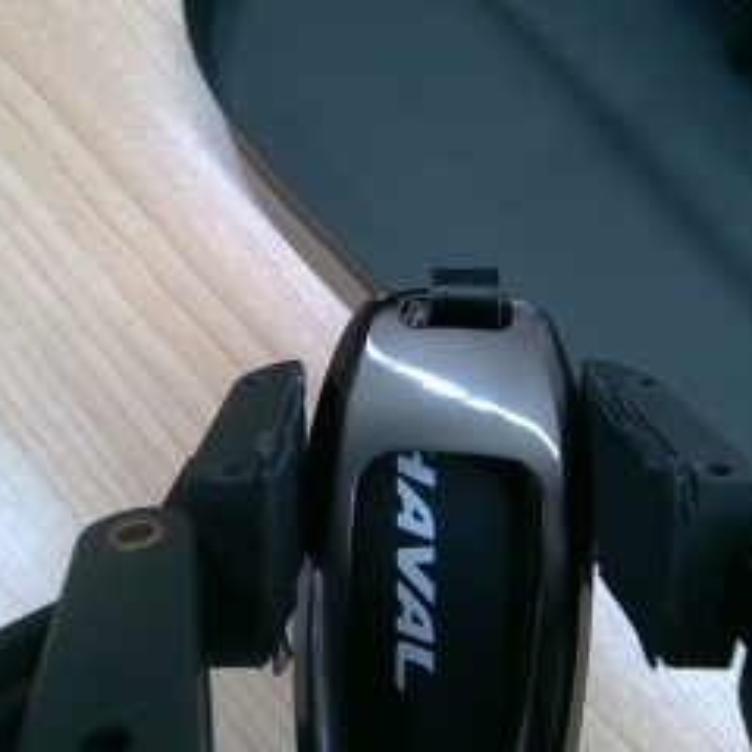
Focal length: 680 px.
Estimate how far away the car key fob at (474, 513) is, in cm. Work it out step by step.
Actual size ~ 3.5 cm
Opposite edges: (305, 506), (587, 519)
Apparent size = sqrt((587 - 305)**2 + (519 - 506)**2) = 282 px
Distance = focal length * actual size / apparent size = 680 * 3.5 / 282 = 8.4 cm
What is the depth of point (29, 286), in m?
0.211
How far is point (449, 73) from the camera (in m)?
0.220
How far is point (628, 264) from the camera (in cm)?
20.8
